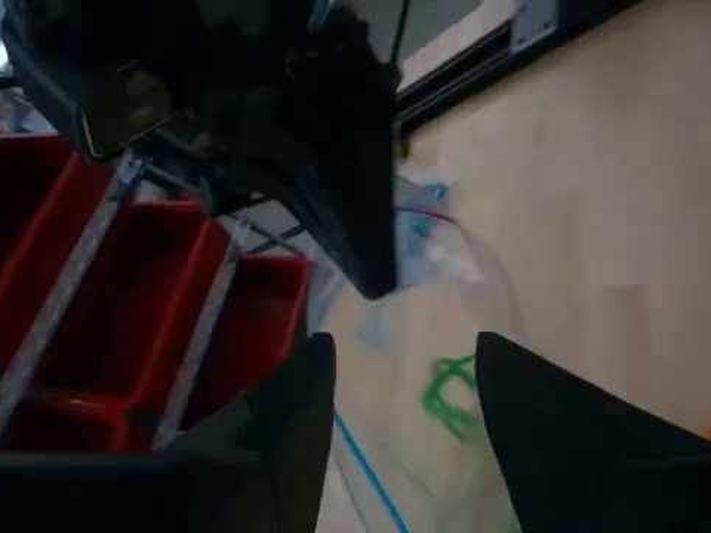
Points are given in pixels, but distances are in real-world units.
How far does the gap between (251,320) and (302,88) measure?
1321mm

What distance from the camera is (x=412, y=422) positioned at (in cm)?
41.8

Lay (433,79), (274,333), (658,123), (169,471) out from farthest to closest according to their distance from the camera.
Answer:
(274,333) > (433,79) > (658,123) > (169,471)

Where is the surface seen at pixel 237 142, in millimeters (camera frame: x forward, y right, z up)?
(176, -43, 45)

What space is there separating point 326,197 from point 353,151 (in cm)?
2.0

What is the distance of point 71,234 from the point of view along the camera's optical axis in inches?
42.45

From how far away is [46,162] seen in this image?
1176 millimetres

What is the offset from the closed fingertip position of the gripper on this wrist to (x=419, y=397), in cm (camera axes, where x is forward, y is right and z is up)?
(31.5, 4.4, -9.7)

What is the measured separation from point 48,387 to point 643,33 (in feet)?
4.049

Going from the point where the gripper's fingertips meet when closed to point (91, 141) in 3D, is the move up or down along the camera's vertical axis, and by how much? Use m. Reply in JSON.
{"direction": "up", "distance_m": 0.061}

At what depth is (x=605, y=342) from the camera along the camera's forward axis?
322 millimetres

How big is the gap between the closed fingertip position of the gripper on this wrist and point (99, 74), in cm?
12.8

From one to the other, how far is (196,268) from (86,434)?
453 millimetres

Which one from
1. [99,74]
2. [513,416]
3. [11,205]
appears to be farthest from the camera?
[11,205]

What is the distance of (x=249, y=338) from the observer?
1.405m

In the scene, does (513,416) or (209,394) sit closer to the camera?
(513,416)

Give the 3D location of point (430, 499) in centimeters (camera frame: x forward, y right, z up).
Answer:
(36.9, 5.8, -18.2)

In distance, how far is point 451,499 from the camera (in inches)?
14.01

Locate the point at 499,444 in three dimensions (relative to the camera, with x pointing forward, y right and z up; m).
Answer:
(0.091, 0.028, -0.035)

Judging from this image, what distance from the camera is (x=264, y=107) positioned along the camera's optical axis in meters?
0.164

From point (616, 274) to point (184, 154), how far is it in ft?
0.978

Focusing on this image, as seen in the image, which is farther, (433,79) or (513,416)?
(433,79)

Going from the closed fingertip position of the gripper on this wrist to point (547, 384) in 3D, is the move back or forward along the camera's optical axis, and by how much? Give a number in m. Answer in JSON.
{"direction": "back", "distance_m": 0.031}

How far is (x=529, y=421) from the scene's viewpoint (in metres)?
0.079

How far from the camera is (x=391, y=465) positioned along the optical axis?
41.3cm

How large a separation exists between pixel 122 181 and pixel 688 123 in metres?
1.163
